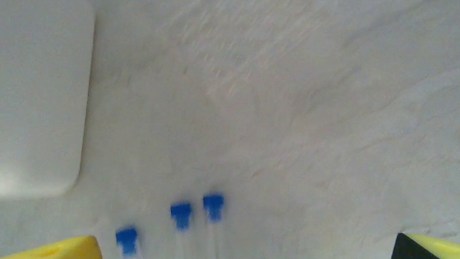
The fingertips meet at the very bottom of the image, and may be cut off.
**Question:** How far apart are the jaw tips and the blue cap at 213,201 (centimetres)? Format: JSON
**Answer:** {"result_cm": 14.7}

